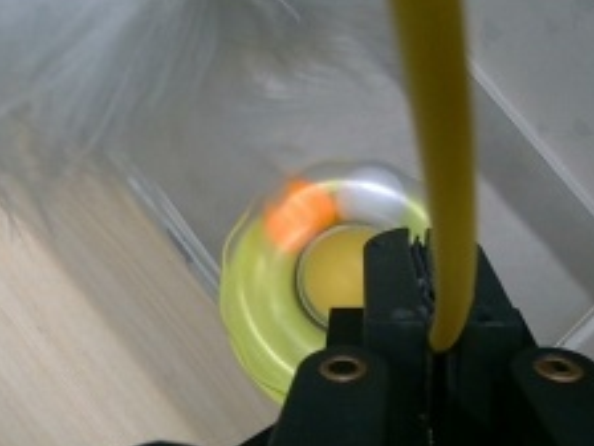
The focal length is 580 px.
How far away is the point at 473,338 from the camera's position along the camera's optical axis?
0.257 ft

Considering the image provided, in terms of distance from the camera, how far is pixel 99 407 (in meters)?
0.43

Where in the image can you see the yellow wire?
(430, 83)

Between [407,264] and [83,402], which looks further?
[83,402]

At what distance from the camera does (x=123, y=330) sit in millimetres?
442

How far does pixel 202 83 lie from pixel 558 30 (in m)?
0.27

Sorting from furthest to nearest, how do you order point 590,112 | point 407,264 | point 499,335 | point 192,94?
point 192,94 > point 590,112 > point 407,264 > point 499,335

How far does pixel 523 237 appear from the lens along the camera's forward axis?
448mm

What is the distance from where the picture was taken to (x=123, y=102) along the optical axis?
0.47 metres

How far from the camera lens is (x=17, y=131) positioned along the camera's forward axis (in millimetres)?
471

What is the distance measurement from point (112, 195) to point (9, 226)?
78mm

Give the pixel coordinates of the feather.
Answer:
(43, 43)

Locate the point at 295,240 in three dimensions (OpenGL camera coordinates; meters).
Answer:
(0.000, -0.005, -0.173)

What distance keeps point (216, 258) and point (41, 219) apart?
135 millimetres

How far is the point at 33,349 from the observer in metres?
0.44

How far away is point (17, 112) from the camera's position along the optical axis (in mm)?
470

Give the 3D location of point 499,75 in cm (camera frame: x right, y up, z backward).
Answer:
(16.8, 12.2, -46.3)

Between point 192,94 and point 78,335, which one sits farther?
point 192,94

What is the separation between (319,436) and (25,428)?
43.3cm
